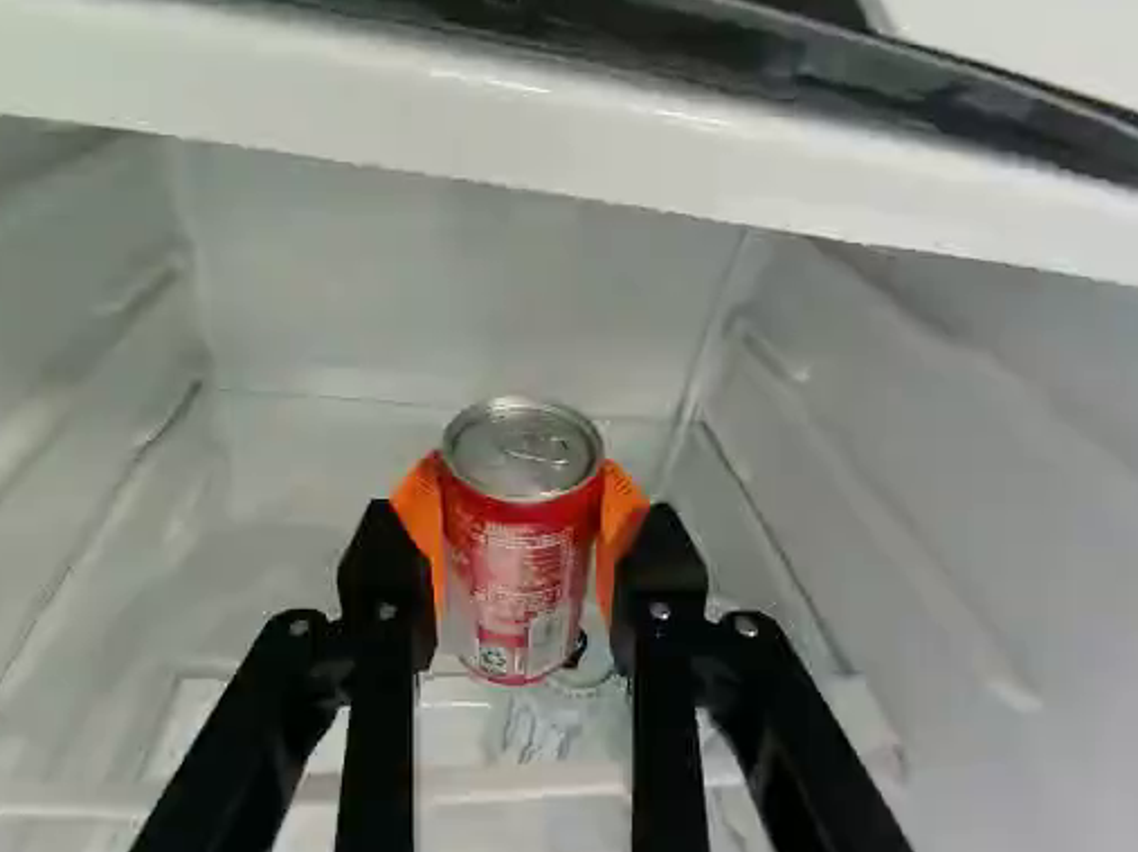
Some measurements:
Of the fridge and the silver lid, the camera is farther from the fridge.
For the silver lid, the width is 54 mm.
As the crow flies, the fridge located at (219, 167) to the silver lid located at (518, 448) is 281 mm.
